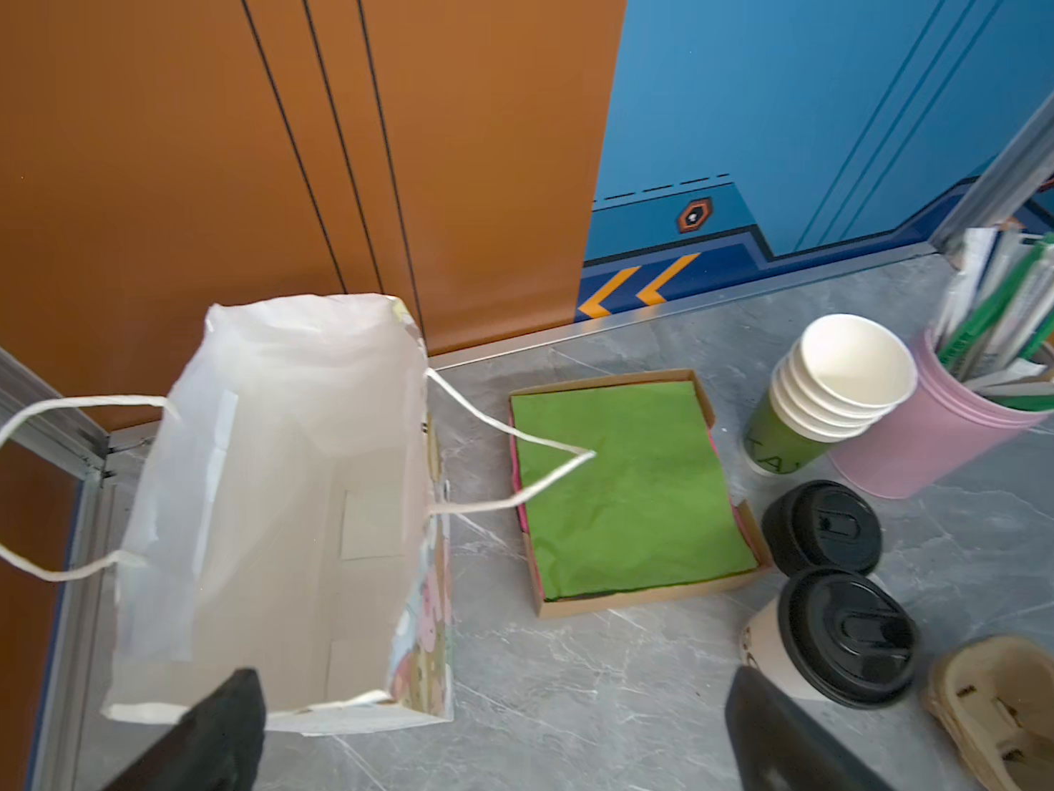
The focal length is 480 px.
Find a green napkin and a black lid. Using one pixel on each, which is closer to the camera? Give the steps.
Green napkin: pixel (635, 526), depth ≈ 44.6 cm
Black lid: pixel (850, 633), depth ≈ 32.8 cm
Depths: 32.8 < 44.6
Answer: black lid
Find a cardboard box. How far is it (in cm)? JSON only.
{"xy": [568, 606], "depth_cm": 41.5}
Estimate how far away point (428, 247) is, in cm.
49.9
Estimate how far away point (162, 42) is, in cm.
31.4
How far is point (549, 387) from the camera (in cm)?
51.1
